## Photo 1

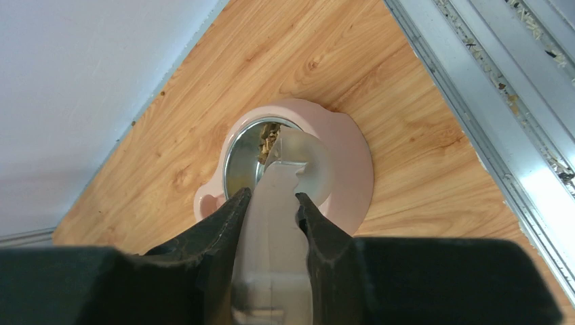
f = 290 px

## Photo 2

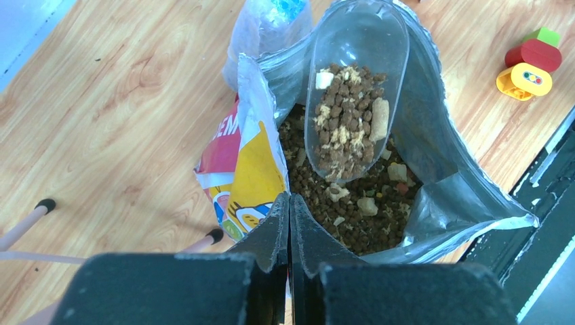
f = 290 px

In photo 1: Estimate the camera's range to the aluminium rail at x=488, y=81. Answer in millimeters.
Its depth is about 213 millimeters.

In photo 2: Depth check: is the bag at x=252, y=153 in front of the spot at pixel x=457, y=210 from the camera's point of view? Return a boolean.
true

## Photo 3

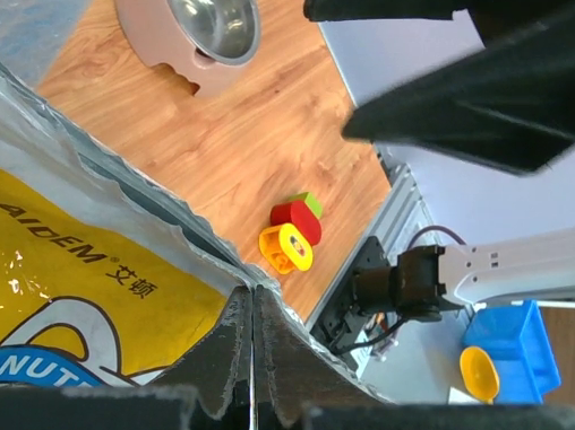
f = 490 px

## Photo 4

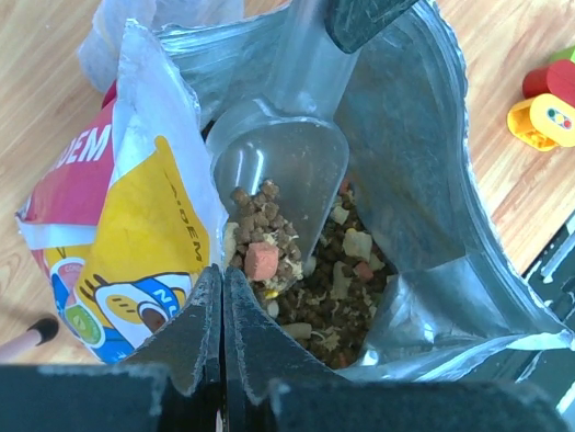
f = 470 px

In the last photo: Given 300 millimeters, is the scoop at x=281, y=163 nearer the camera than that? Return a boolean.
true

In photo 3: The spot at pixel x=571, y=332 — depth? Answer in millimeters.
The camera is 3442 millimeters from the spot at pixel x=571, y=332.

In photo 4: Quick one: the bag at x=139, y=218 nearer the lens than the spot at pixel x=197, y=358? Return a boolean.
false

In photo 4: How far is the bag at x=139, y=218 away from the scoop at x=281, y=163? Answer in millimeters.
Roughly 63 millimeters.

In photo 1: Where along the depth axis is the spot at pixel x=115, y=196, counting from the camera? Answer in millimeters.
602 millimeters from the camera.

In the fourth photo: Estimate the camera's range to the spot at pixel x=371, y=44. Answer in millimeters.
233 millimeters.

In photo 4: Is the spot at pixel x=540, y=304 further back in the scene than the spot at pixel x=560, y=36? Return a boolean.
false

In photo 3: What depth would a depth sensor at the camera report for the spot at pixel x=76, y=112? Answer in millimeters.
Maybe 414 millimeters.

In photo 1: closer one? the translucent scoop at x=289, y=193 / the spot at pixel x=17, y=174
That's the translucent scoop at x=289, y=193.

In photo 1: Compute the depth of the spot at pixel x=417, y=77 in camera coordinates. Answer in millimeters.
The camera is 234 millimeters from the spot at pixel x=417, y=77.

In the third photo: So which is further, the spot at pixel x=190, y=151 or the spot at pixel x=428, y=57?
It's the spot at pixel x=428, y=57.

